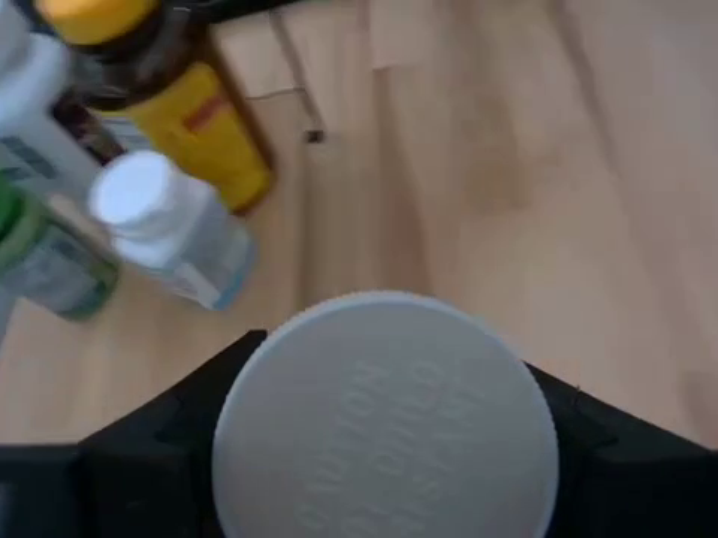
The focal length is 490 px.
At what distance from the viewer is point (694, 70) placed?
0.33 m

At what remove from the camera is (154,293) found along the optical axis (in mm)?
276

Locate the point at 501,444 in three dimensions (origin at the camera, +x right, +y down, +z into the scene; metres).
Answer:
(0.018, 0.022, 0.063)

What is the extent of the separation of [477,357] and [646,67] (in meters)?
0.35

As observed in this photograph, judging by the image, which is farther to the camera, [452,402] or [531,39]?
[531,39]

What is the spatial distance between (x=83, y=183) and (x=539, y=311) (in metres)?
0.27

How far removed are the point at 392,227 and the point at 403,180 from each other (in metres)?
0.04

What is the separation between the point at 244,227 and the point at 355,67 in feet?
0.67

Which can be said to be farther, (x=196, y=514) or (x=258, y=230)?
(x=258, y=230)

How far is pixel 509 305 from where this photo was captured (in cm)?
27.6

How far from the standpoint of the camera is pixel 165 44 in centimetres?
20.4

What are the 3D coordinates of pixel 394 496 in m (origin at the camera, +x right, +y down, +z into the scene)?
(0.004, 0.029, 0.061)

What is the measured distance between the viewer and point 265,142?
0.28m

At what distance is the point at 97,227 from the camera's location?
1.015 ft

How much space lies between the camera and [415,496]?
6.2 centimetres

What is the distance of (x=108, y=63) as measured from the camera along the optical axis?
0.660 ft

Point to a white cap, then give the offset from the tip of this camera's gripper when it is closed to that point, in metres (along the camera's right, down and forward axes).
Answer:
(385,419), offset (0.002, -0.001, -0.048)

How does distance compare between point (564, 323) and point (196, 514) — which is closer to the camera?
point (196, 514)
